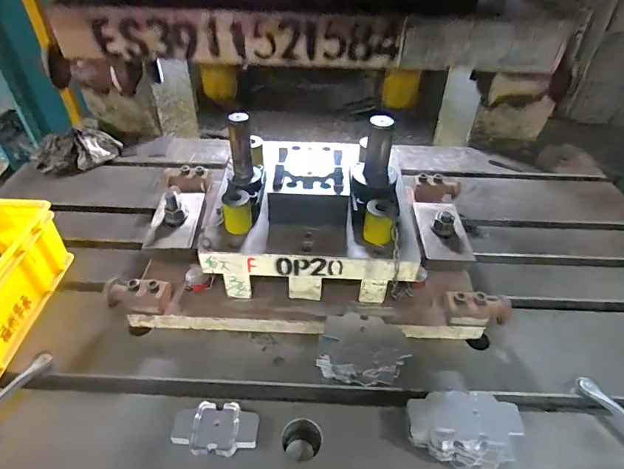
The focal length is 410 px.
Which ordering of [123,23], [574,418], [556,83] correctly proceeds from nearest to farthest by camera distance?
[123,23] < [556,83] < [574,418]

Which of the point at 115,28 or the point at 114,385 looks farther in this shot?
the point at 114,385

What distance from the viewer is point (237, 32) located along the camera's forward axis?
40.5 centimetres

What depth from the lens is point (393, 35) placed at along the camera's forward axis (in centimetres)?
40.5

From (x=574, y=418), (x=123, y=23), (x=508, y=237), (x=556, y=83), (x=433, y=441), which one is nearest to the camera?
(x=123, y=23)

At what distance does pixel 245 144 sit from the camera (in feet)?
2.138

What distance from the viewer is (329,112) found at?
209.5 centimetres

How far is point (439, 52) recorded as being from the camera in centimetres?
41.6

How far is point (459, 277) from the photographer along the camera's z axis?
702 mm

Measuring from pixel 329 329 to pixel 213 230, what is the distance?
228mm

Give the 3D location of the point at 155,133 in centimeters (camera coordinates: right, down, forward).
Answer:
(-42.5, -27.3, 112.0)

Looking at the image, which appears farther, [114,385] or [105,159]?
[105,159]

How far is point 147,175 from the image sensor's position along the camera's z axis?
3.030 feet

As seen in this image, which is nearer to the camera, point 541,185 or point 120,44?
point 120,44

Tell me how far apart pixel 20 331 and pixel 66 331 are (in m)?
0.070

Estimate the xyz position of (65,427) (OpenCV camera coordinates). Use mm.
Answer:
(-336, 262, 562)

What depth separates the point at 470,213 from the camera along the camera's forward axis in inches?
35.91

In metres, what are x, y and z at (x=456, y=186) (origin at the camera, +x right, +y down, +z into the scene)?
(0.302, -0.100, 0.869)

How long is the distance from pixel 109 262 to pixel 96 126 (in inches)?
19.99

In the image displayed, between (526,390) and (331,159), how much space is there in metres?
0.450

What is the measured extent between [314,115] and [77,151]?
1308 mm

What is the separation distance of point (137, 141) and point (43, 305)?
57.5 cm

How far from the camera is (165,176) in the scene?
87.2 cm
